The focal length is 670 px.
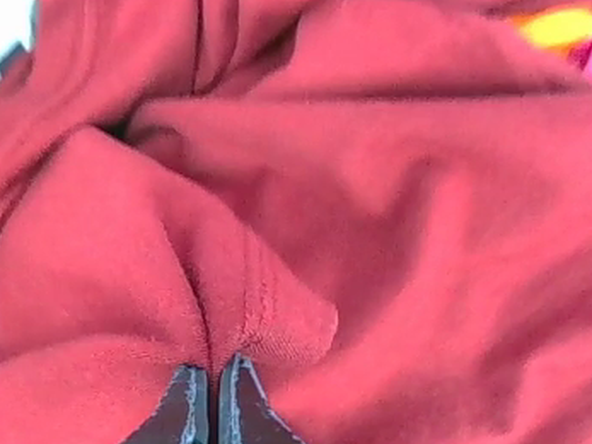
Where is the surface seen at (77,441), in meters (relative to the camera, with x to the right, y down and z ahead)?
(-0.055, 0.055, 0.159)

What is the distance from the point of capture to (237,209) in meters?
0.23

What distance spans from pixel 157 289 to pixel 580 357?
0.432 feet

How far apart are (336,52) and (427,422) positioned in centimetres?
12.1

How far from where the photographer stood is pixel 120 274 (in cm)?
17.7

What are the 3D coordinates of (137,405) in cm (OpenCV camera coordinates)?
(-3.9, 4.5, 15.9)

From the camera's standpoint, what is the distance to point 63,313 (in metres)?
0.18

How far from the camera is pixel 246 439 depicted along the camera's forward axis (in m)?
0.09

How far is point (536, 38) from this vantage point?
0.24 metres

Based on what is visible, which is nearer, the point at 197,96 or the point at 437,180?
the point at 437,180

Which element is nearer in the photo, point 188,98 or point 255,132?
point 255,132

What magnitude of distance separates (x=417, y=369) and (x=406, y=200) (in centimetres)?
5.3

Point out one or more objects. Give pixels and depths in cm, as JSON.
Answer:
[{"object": "dark red t-shirt", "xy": [384, 221], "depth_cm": 21.7}]

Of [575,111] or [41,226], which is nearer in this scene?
[41,226]

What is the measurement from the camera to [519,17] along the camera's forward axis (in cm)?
24.4

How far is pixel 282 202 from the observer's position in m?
0.22

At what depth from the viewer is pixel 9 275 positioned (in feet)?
0.63

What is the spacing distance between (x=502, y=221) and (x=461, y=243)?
0.01 m
